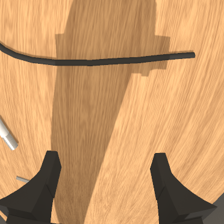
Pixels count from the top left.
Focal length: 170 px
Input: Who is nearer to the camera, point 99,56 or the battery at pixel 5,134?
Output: Point 99,56.
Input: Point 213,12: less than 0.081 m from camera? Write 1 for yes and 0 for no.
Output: 0
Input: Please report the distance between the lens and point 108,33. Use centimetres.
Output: 15.3 cm.
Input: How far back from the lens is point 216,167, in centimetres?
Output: 27.1 cm.
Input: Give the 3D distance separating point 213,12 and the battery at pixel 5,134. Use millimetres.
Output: 302 mm.
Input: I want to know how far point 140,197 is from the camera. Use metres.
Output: 0.304 m.
